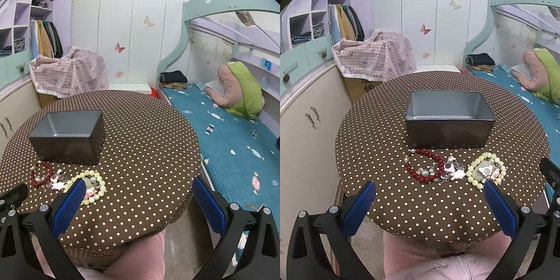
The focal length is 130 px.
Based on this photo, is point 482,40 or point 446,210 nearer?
point 446,210

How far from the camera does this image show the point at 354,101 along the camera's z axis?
1144mm

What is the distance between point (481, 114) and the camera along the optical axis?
0.802ft

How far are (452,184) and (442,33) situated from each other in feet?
5.735

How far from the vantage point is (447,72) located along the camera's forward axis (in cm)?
51.1

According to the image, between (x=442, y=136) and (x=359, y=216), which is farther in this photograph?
(x=442, y=136)

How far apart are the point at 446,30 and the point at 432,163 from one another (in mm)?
1728

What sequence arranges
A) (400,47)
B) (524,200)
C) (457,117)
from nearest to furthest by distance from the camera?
1. (524,200)
2. (457,117)
3. (400,47)

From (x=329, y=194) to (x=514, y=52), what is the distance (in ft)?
8.672

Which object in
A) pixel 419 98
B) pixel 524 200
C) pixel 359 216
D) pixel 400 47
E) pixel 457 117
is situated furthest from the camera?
pixel 400 47

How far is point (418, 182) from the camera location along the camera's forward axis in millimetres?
204

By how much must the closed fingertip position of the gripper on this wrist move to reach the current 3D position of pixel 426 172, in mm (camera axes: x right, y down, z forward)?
(0, 11, 77)

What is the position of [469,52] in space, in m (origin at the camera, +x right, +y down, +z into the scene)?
(0.618, -1.152, 1.382)

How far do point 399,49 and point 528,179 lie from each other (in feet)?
4.298

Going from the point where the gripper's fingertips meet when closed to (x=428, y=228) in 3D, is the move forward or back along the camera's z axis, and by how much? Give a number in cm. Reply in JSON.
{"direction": "forward", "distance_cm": 2.3}

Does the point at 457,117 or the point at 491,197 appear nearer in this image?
the point at 491,197

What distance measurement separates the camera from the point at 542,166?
10.0cm

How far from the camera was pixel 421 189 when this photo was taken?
7.63 inches

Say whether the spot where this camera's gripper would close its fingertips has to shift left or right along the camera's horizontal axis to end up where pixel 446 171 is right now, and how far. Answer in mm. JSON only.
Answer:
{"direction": "right", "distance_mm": 31}

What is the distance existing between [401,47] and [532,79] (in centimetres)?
142.0

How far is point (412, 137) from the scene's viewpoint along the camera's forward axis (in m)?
0.225

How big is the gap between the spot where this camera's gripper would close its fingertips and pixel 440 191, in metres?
0.075

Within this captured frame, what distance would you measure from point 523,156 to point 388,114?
0.330 m

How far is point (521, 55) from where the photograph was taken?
48.88 inches

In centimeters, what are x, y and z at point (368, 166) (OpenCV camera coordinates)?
(-9.3, 4.8, 22.7)

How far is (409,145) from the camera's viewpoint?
0.835ft

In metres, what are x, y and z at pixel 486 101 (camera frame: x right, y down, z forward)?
(0.197, -0.117, 0.349)
